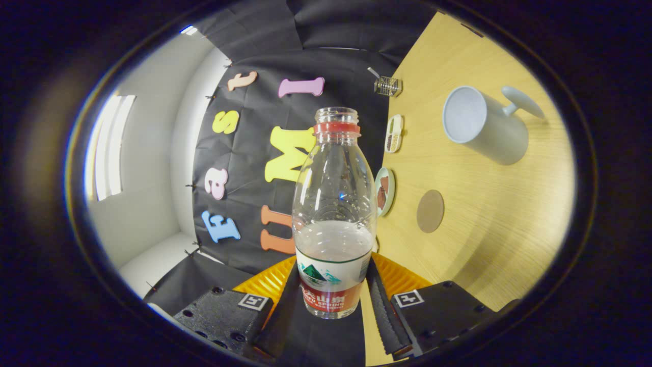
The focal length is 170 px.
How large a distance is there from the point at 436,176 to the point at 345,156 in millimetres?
345

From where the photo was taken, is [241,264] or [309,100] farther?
[241,264]

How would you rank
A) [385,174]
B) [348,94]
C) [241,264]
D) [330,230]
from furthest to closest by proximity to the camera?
[241,264], [348,94], [385,174], [330,230]

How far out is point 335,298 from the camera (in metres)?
0.099

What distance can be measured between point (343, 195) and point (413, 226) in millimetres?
405

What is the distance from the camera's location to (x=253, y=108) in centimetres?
89.0

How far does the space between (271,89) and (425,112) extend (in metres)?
0.942

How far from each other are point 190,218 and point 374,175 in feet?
5.575

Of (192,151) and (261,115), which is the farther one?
(192,151)

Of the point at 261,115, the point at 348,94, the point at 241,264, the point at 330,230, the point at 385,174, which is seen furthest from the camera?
the point at 241,264

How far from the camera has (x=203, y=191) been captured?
1.053m

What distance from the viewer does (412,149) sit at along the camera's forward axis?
0.473 meters

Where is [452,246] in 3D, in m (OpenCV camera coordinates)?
(0.230, 0.122, 0.237)

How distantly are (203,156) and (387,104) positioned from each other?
1.365 meters

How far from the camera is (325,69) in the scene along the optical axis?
771 millimetres

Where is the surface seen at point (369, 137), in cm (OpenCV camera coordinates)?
(19.8, -30.8, 79.6)

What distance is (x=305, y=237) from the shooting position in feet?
0.308

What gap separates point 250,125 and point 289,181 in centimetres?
50.9

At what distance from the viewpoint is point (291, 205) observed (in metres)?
0.904

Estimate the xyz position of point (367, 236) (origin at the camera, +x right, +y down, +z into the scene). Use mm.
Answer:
(22, 32, 95)

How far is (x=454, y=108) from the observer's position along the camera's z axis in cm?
15.8

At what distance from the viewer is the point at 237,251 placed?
1026 mm

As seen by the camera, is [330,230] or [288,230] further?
[288,230]
